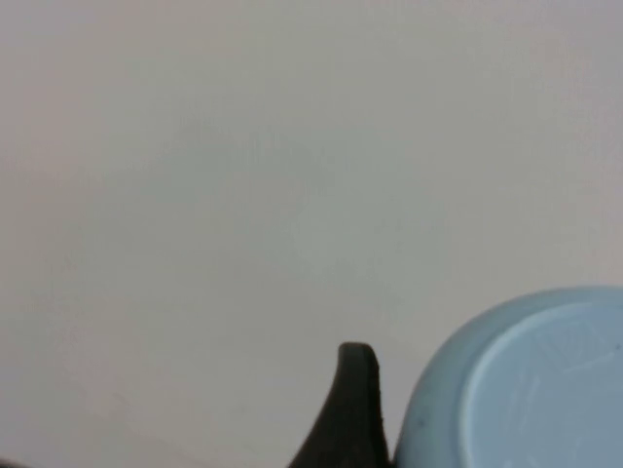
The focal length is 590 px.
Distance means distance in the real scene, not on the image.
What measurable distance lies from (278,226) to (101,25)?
240 millimetres

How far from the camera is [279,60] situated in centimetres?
51.7

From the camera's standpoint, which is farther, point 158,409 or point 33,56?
point 158,409

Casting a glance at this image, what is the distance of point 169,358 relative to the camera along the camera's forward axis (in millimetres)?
699

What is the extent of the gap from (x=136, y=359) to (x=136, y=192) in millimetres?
206

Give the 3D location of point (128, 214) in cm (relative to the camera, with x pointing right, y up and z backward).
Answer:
(-19.1, 2.5, -61.3)

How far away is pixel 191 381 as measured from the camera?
0.72 metres

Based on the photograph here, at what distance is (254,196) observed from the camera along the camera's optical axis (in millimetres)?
574

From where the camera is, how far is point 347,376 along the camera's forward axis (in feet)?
0.32

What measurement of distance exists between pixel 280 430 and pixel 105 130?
383 mm

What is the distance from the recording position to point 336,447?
7.7 cm

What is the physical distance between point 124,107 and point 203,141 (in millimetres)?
81

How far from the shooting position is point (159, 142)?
580 mm

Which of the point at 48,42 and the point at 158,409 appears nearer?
the point at 48,42

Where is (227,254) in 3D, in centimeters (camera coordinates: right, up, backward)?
(-8.9, -1.6, -61.0)

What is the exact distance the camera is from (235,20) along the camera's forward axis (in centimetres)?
51.6
